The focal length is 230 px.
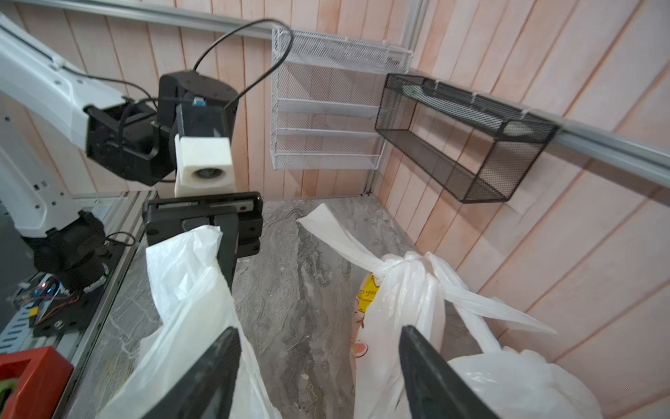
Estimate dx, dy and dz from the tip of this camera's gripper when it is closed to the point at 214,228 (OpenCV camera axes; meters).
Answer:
(-0.088, -0.034, 0.098)

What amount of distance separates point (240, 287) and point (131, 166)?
1.071 ft

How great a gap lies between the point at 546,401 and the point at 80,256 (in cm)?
65.8

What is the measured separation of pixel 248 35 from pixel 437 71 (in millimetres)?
482

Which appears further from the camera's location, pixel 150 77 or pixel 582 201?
pixel 150 77

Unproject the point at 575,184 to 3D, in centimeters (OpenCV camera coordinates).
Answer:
(40.4, -3.2, 37.1)

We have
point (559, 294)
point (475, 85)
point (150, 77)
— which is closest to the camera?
point (559, 294)

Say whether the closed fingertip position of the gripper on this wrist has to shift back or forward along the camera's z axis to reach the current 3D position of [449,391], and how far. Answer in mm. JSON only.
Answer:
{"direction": "back", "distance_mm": 34}

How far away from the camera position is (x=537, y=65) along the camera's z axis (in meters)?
0.406

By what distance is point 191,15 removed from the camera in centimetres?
50.8

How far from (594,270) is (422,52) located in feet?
1.905

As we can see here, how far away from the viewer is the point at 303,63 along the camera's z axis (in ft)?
1.914

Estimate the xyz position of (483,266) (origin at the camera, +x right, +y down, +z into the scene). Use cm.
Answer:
(36.1, 12.5, 52.1)

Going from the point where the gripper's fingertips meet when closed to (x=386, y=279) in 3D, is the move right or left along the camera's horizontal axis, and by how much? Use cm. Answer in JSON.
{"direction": "right", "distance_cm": 8.9}

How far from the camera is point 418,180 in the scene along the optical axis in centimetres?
68.5

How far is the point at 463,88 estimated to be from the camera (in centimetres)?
49.9

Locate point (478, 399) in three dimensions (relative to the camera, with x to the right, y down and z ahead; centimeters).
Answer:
(4.0, 4.6, 6.0)

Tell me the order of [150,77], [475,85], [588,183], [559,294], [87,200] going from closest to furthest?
[588,183]
[559,294]
[475,85]
[150,77]
[87,200]

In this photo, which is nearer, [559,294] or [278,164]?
[559,294]

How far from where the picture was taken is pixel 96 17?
491 mm

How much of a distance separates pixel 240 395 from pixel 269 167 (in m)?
0.681

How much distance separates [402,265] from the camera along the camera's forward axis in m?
0.325

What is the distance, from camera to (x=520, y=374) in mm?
255

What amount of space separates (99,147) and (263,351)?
36.6cm

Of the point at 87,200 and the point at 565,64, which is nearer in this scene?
the point at 565,64

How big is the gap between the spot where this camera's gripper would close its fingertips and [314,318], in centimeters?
40.8

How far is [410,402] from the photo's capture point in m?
0.085
